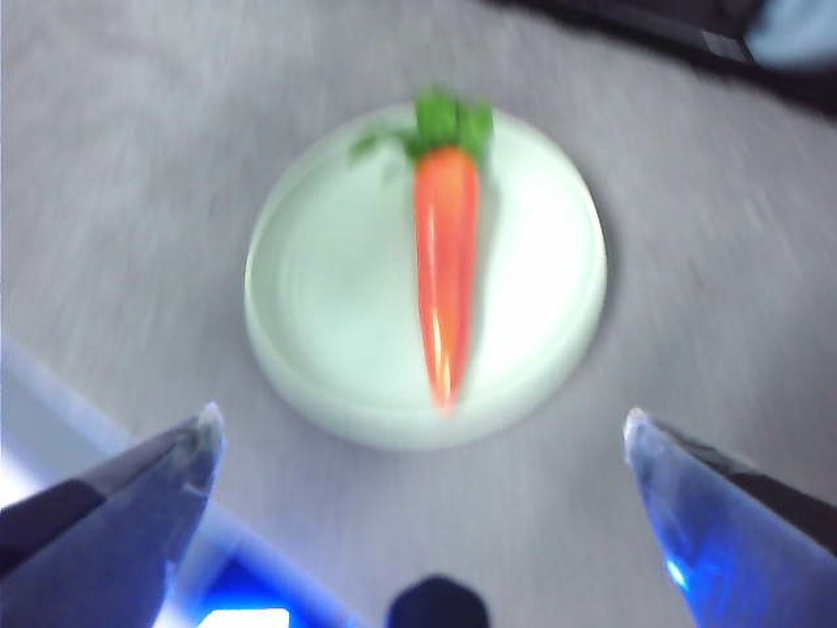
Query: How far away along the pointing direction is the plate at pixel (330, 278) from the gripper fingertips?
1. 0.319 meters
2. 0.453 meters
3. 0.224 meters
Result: 3.
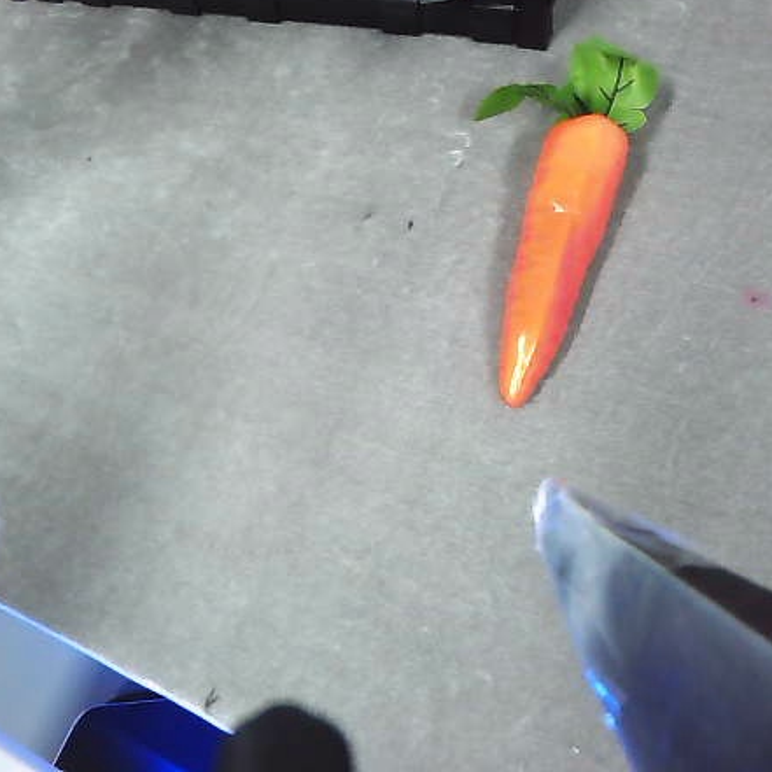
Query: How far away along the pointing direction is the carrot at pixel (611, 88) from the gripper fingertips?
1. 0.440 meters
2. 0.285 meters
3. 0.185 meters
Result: 2.
